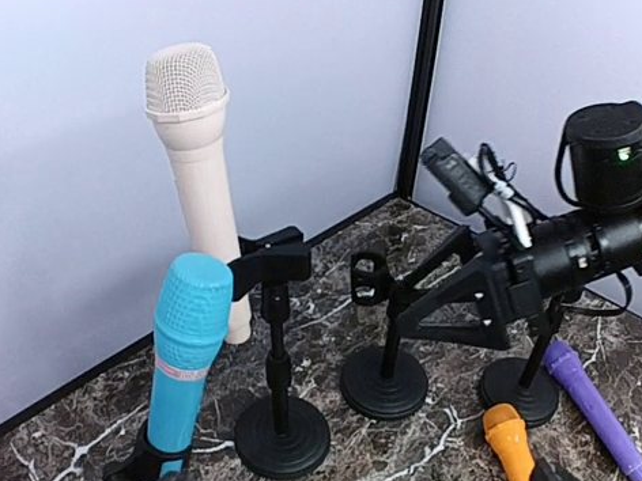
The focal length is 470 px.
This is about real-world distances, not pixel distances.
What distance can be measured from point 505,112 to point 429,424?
1.924 ft

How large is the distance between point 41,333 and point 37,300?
48 mm

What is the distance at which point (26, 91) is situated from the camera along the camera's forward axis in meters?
0.378

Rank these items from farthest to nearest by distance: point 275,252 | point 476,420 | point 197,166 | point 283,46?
point 283,46
point 476,420
point 275,252
point 197,166

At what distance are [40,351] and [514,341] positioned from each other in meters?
0.653

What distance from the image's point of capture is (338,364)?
59.7 cm

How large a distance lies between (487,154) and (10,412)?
621 millimetres

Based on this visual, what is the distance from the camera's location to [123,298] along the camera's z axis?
57.8 centimetres

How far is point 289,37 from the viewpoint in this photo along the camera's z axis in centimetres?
60.7

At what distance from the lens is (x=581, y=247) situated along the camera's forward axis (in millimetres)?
289

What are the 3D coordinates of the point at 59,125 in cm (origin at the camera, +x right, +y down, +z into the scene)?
(-27.1, -11.8, 42.2)

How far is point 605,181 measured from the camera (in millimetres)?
262

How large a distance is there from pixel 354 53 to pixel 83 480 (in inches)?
28.26

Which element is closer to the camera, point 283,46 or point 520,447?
point 520,447

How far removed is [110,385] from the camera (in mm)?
544

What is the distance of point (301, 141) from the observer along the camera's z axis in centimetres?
72.3

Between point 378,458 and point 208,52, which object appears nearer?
point 208,52

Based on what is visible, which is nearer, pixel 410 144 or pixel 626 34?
pixel 626 34

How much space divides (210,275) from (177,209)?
0.371 metres

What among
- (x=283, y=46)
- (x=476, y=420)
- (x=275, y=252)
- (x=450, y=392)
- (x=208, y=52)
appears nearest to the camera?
(x=208, y=52)

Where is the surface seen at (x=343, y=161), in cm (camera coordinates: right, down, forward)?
(4.0, -14.3, 83.2)

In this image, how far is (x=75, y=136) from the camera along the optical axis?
441 mm

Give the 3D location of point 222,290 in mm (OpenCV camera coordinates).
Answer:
(-54, 27, 249)
